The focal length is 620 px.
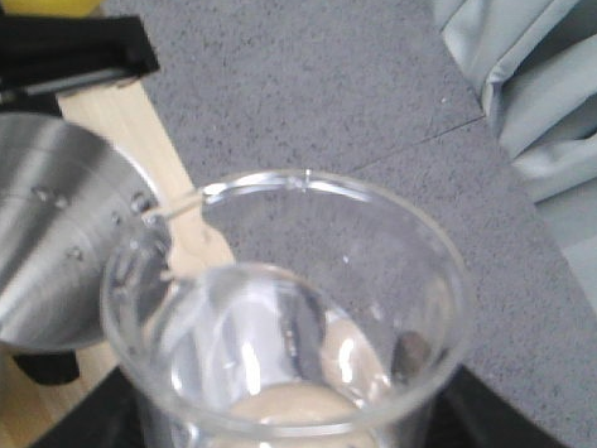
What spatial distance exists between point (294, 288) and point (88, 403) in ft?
0.122

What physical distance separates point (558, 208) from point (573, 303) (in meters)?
0.084

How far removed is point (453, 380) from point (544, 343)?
403 mm

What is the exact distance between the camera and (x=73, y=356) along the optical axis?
6.18 inches

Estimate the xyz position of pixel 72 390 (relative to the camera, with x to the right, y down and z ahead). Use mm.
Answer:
(-83, 61, 227)

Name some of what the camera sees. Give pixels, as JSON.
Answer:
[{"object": "clear glass beaker", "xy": [288, 341]}]

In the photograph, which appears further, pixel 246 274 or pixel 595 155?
pixel 595 155

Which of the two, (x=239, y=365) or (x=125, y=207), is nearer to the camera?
(x=239, y=365)

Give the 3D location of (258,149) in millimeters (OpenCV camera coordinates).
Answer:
(-23, -43, 353)

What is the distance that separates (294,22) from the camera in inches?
16.40

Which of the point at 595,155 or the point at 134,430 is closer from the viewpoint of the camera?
the point at 134,430

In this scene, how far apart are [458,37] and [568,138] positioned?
4.94 inches

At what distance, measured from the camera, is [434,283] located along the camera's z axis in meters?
0.098

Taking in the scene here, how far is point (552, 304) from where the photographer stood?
487 mm

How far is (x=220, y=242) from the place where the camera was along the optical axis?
10.5 centimetres

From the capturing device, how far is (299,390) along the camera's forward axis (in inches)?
3.96

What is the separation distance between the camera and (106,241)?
0.416 ft

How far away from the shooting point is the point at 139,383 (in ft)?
0.295
